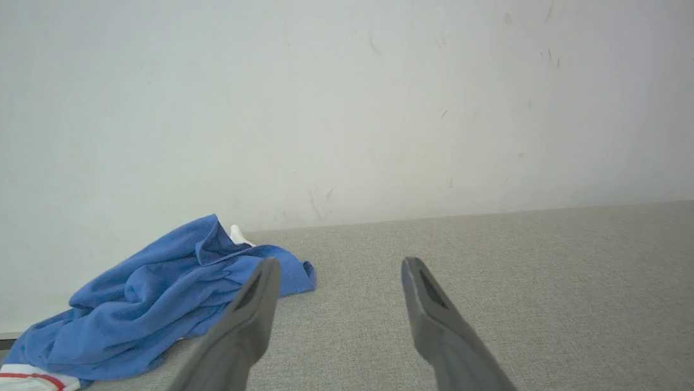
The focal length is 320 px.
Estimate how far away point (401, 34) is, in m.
0.462
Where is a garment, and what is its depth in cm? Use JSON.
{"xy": [152, 303], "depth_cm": 25.4}
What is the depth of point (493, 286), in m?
0.313
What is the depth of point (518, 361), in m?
0.241
